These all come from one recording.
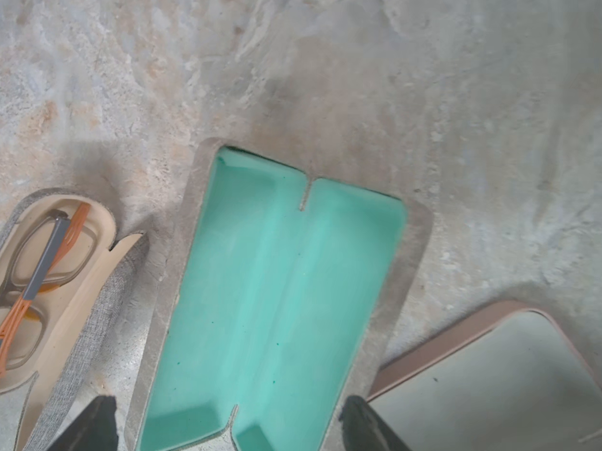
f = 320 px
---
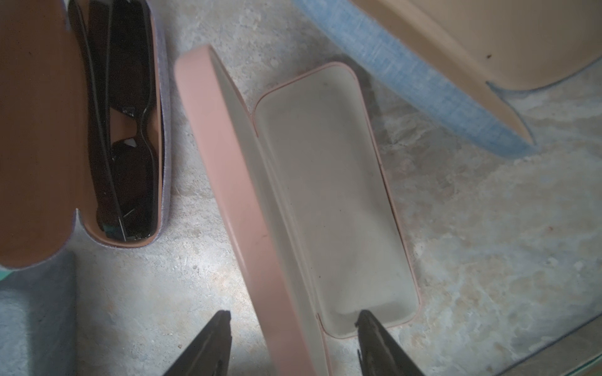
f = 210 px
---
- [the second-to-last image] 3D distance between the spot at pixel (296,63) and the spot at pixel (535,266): 15.9 centimetres
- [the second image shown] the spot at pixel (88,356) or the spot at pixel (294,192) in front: the spot at pixel (294,192)
